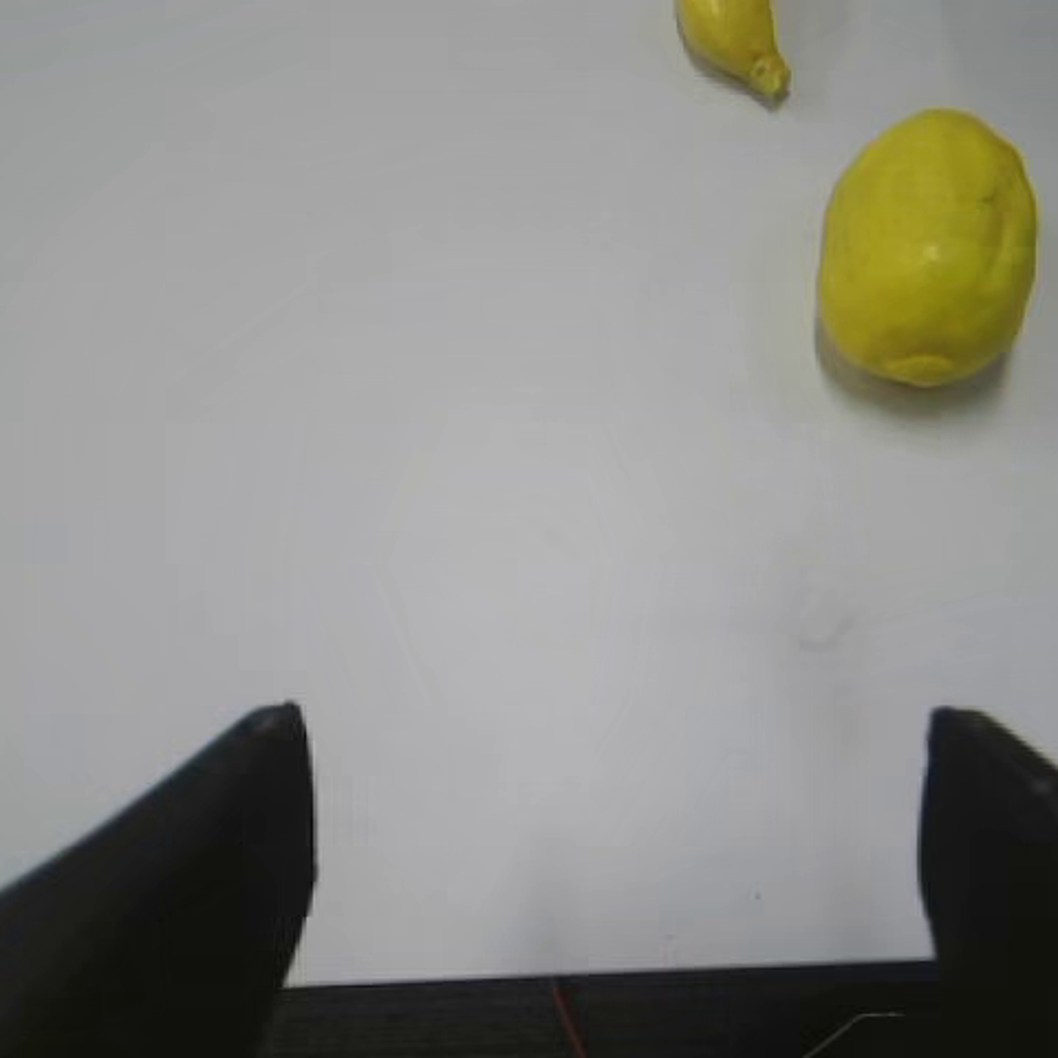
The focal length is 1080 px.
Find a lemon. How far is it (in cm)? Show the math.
Position in the image: (933, 214)
Endpoints: (915, 385), (945, 111)
Size in pixels = sqrt((945 - 915)**2 + (385 - 111)**2) = 276 px
Real size ~ 8.1 cm
Distance from the camera = focal length * real size / size in pixels = 1080 * 8.1 / 276 = 31.7 cm
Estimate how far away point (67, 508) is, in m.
0.371
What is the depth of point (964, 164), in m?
0.312
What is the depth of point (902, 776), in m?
0.313
